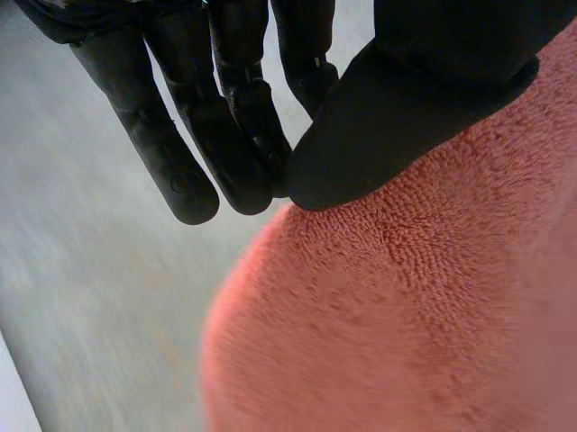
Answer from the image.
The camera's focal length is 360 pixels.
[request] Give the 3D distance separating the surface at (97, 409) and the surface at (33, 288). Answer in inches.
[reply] 10.7in.
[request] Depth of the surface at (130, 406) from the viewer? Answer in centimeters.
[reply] 56.0cm.
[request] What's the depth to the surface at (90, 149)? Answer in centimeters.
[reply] 79.8cm.
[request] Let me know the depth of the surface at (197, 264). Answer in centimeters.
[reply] 64.9cm.
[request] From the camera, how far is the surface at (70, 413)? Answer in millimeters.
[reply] 565mm.
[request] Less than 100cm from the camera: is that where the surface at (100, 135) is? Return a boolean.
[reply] True
